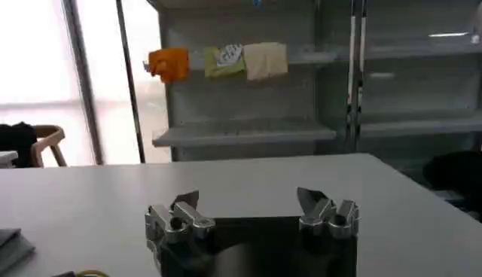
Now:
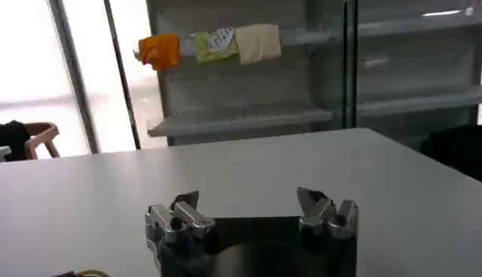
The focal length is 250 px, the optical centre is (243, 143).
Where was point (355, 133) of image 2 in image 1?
[355, 158]
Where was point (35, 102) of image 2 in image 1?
[44, 105]
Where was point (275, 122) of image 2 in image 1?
[279, 138]
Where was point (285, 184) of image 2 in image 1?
[286, 210]
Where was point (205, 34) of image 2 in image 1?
[214, 49]
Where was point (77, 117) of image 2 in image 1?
[84, 121]
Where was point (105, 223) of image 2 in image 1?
[107, 242]
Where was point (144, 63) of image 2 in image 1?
[152, 75]
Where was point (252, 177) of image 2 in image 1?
[254, 200]
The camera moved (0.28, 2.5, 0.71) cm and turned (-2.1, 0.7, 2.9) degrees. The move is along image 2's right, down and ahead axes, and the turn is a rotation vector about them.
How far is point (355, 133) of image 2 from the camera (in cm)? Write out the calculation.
Same point in image 1: (355, 158)
Lens distortion: small
Corrected for the turn = (355, 158) rotated by (2.1, -0.7, -2.9) degrees = (352, 143)
Parallax in y = 143 - 133 = 10 px
Pixels from centre = 143 - 143 = 0 px
Depth = (focal length * move down - pixels from centre * move ahead) / parallax = (250 * 2.5 - 0 * 0.71) / 10 = (625 - 0) / 10 = 625 / 10 = 62.5 cm
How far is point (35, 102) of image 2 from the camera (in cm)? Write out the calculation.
Same point in image 1: (44, 105)
Lens distortion: small
Corrected for the turn = (44, 105) rotated by (2.1, -0.7, -2.9) degrees = (36, 106)
Parallax in y = 106 - 102 = 4 px, too small to triangulate
Depth by eye: about 183.6 cm
